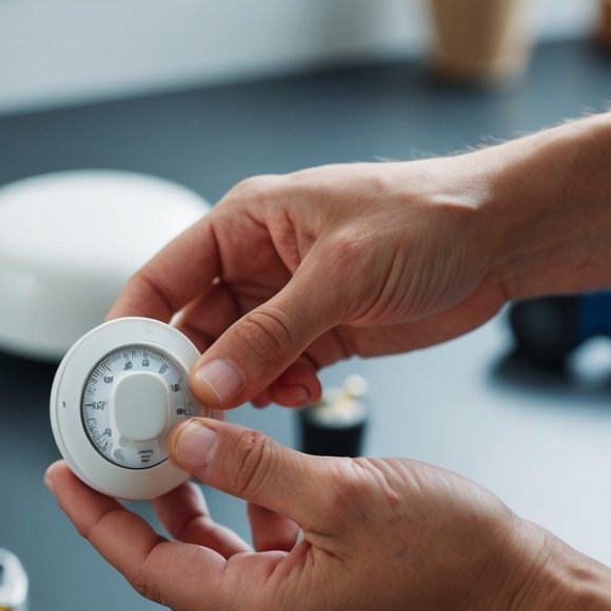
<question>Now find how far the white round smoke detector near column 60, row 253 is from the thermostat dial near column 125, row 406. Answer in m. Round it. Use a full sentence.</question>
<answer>Going straight from the thermostat dial near column 125, row 406 to the white round smoke detector near column 60, row 253 covers 0.23 m.</answer>
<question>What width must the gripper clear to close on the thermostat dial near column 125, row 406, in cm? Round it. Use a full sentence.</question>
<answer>The true width of the thermostat dial near column 125, row 406 is 6 cm.</answer>
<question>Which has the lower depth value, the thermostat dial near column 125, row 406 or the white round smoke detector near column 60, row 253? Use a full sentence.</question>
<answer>Out of the thermostat dial near column 125, row 406 and the white round smoke detector near column 60, row 253, closest to the camera is the thermostat dial.</answer>
